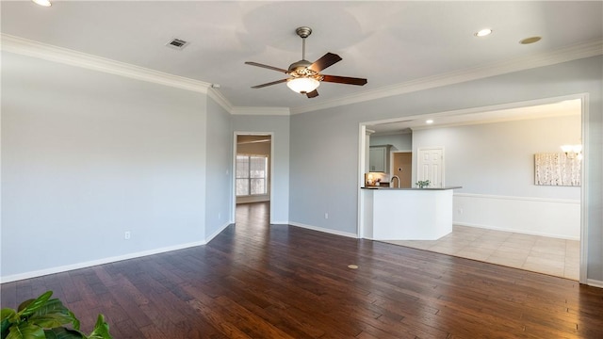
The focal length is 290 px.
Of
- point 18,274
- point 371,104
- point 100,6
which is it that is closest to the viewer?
point 100,6

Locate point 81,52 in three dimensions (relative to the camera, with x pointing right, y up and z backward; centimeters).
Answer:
(-278, 148, -360)

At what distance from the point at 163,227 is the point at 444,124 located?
687 centimetres

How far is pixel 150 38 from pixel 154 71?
3.58 ft

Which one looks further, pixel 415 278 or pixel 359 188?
pixel 359 188

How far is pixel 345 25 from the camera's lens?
9.57ft

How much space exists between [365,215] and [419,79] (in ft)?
8.57

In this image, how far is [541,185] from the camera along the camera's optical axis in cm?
610

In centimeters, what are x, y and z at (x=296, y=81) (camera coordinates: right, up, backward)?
(-5, 90, -292)

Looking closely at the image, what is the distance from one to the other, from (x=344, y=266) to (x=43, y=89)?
4389 millimetres

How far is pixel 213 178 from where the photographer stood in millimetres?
5457

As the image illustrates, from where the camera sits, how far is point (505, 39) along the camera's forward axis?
3178 millimetres

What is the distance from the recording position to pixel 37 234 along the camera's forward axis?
3428 millimetres

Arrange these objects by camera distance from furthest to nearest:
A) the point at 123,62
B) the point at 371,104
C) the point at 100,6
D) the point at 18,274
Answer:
1. the point at 371,104
2. the point at 123,62
3. the point at 18,274
4. the point at 100,6

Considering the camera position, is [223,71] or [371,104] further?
[371,104]

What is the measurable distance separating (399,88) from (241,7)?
3203 millimetres

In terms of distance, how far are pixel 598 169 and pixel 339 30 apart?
132 inches

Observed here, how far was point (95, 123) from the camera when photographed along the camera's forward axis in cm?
384

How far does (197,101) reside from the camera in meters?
4.86

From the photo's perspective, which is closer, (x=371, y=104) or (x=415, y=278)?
(x=415, y=278)

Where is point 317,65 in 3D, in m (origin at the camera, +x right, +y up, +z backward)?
(0.16, 0.99, -2.72)

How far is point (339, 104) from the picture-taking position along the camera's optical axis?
583 centimetres

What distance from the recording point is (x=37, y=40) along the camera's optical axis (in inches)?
130
